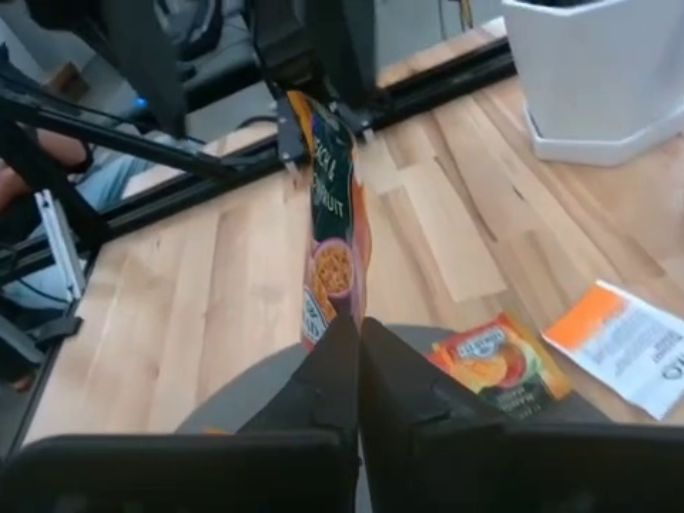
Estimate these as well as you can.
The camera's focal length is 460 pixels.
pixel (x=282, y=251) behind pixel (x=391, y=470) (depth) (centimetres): 41.6
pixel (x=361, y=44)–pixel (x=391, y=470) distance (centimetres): 10.0
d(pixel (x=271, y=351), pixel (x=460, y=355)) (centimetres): 16.1
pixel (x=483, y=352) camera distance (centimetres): 31.8
